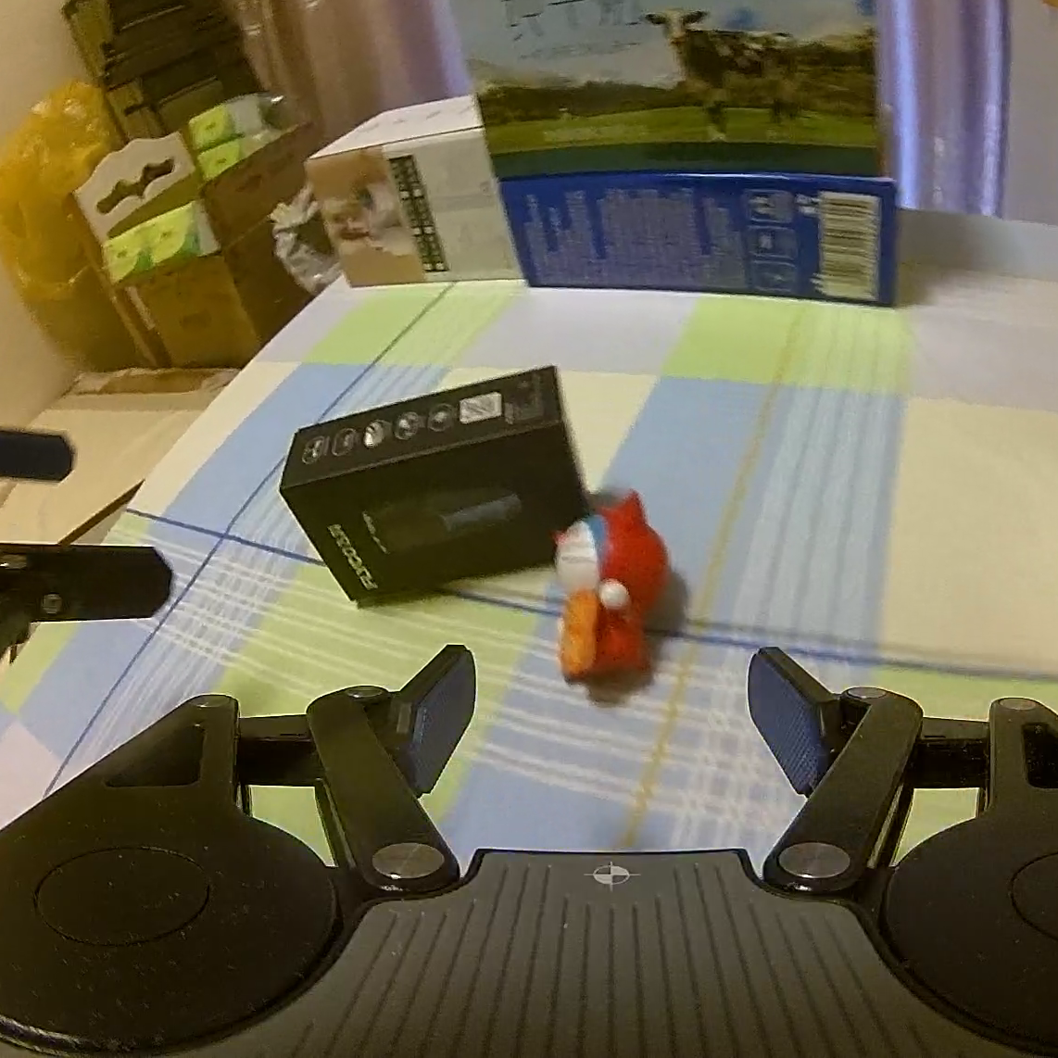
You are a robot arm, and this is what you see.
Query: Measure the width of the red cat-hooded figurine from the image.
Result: Somewhere near 39 mm.
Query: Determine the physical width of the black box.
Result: Just about 84 mm.
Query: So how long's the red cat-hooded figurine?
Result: I'd guess 65 mm.
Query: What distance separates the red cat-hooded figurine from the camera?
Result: It's 266 mm away.
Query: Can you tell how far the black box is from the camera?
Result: About 285 mm from the camera.
